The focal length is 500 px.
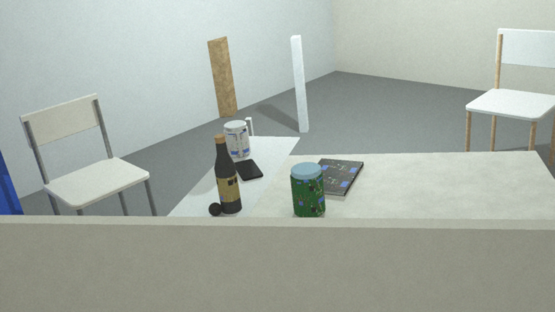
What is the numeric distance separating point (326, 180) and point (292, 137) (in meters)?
0.411

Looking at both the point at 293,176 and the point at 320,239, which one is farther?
the point at 293,176

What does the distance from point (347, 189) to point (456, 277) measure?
2.939ft

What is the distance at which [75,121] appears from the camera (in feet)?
8.937

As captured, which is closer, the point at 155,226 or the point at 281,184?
the point at 155,226

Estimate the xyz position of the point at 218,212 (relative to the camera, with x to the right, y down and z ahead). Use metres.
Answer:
(-0.165, 0.160, 1.409)

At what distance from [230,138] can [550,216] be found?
1.006 meters

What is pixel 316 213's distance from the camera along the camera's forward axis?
134.8cm

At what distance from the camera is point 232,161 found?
4.547ft

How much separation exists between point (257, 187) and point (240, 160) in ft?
0.735

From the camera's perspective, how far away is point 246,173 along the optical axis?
1.638 metres

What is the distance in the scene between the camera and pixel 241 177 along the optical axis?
162.2 cm

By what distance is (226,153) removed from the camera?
1.370 meters

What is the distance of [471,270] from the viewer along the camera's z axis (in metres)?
0.563

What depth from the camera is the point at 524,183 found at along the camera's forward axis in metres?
1.405

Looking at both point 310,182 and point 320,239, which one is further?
point 310,182

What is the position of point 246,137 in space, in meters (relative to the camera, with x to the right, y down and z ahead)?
(-0.110, -0.067, 1.760)
